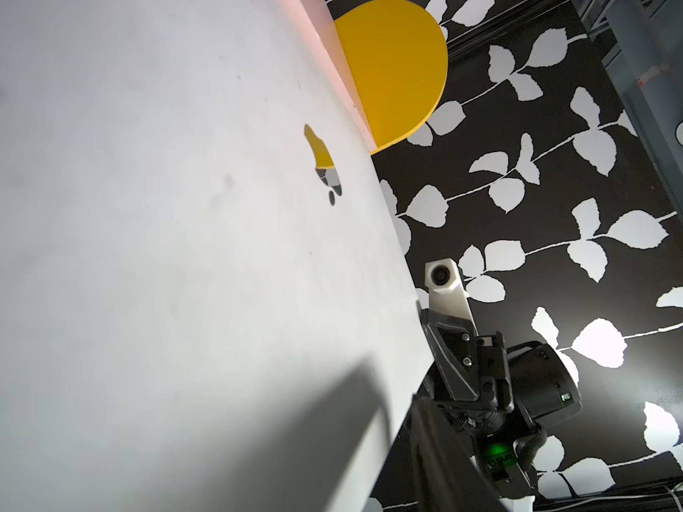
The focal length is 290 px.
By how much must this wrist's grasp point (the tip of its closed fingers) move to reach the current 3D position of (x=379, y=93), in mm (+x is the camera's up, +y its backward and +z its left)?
(261, -298, -48)

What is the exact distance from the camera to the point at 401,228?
0.740 metres

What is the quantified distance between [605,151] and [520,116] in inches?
7.56

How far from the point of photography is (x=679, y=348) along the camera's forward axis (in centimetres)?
54.9

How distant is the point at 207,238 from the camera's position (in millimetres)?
49

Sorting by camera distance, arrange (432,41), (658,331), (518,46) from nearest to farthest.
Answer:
(432,41), (658,331), (518,46)

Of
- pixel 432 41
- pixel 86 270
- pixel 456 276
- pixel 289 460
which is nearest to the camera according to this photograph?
pixel 86 270

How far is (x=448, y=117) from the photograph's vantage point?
2.327 ft

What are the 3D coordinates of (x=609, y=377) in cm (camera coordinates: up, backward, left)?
(-24.4, -58.8, -57.7)

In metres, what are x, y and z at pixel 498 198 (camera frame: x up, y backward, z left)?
(0.130, -0.667, -0.380)

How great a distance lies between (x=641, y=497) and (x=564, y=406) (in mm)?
569

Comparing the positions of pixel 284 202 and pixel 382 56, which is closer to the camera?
pixel 284 202

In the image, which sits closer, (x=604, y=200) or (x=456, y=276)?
(x=456, y=276)

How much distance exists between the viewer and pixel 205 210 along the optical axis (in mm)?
51

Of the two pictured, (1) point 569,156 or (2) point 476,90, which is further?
(2) point 476,90

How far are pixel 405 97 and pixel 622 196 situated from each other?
568 millimetres

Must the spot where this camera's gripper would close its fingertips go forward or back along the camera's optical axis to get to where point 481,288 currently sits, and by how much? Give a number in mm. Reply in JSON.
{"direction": "forward", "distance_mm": 579}

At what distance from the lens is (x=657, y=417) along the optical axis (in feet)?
1.835

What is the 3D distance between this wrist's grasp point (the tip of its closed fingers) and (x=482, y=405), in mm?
180

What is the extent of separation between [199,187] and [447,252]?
2.344ft

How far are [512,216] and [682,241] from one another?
32.3 centimetres

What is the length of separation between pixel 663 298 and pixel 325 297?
83.0 centimetres

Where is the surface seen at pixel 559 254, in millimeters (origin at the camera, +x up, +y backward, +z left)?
(4, -623, -496)

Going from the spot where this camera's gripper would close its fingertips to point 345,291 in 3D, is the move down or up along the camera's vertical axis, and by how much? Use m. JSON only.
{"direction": "up", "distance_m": 0.037}

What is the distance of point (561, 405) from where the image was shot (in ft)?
0.914

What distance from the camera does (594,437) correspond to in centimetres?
59.5

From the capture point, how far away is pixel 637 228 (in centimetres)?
57.5
